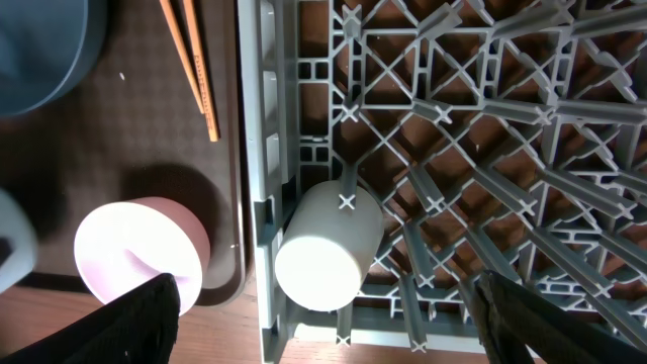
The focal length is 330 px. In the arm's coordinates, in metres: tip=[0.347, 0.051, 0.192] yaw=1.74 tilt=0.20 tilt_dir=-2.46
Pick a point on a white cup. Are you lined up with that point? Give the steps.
White cup: pixel (334, 236)
Going straight down, the gripper lands at: (343, 170)
Offset right in the image ≈ -0.003 m
Offset up in the image ≈ -0.029 m
Image right, in the arm's axes = (cos(yaw), sin(yaw)) = (cos(1.74), sin(1.74)) = (-0.168, 0.986)
Image up, in the arm's axes = (-sin(yaw), cos(yaw)) = (-0.986, -0.168)
Move = offset right · image right + offset up · image up = -0.003 · (-0.168, 0.986) + (-0.029) · (-0.986, -0.168) = (0.029, 0.002) m
Goal = tip + move = (0.347, 0.051) + (0.029, 0.002) = (0.376, 0.053) m
Distance to move = √(0.029² + 0.002²) = 0.029 m
Lined up (within 0.02 m)? 0.029 ≥ 0.02, so no
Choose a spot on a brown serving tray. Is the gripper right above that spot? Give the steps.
Brown serving tray: pixel (113, 146)
Going straight down, the gripper lands at: (343, 170)
Offset right in the image ≈ -0.219 m
Offset up in the image ≈ 0.011 m
Image right, in the arm's axes = (cos(yaw), sin(yaw)) = (cos(1.74), sin(1.74)) = (-0.168, 0.986)
Image up, in the arm's axes = (-sin(yaw), cos(yaw)) = (-0.986, -0.168)
Move = offset right · image right + offset up · image up = -0.219 · (-0.168, 0.986) + 0.011 · (-0.986, -0.168) = (0.026, -0.218) m
Goal = tip + move = (0.347, 0.051) + (0.026, -0.218) = (0.373, -0.167) m
Distance to move = √(0.026² + (-0.218)²) = 0.220 m
Lined up (within 0.02 m)? 0.220 ≥ 0.02, so no
